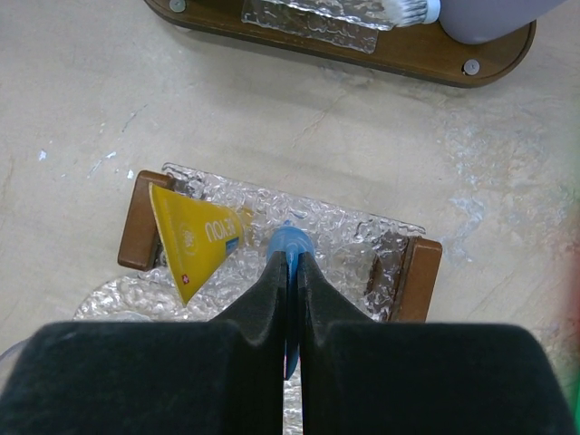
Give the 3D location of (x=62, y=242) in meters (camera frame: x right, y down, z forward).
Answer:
(-0.188, 0.016, 0.284)

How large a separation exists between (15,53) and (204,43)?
14.9cm

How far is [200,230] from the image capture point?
6.09 inches

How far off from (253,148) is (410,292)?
163 millimetres

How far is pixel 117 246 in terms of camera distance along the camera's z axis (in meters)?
0.286

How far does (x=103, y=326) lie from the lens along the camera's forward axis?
0.114ft

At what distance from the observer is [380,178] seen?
29.2 centimetres

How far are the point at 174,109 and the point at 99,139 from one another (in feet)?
0.213

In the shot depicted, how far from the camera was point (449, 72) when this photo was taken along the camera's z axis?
0.875ft

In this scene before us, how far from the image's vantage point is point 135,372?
0.032m

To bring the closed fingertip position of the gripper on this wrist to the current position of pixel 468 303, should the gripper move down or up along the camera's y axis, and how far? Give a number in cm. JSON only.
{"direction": "down", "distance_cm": 5.2}

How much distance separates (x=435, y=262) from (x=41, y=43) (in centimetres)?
33.9

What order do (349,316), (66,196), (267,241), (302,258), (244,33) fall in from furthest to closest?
(66,196)
(244,33)
(267,241)
(302,258)
(349,316)

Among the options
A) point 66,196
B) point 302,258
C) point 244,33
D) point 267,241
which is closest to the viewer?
point 302,258

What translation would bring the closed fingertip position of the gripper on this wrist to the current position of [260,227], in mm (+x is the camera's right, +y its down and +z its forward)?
(-21, -13, 76)

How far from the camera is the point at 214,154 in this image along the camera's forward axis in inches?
11.29

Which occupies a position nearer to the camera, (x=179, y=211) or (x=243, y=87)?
(x=179, y=211)

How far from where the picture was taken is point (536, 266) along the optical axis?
0.980ft

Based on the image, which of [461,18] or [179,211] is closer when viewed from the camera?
[179,211]

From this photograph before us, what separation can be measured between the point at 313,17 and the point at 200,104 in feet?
0.355

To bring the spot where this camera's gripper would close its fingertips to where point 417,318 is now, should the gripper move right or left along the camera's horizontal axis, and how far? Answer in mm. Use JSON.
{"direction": "right", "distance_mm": 75}

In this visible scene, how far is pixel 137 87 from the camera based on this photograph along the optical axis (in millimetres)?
283

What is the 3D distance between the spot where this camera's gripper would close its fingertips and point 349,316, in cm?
6.9

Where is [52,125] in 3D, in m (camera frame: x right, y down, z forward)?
(-0.195, -0.078, 0.282)

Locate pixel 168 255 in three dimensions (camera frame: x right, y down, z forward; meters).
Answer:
(-0.046, 0.012, 0.129)

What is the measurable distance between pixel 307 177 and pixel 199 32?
14.5 cm

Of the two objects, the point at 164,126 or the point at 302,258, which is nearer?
the point at 302,258
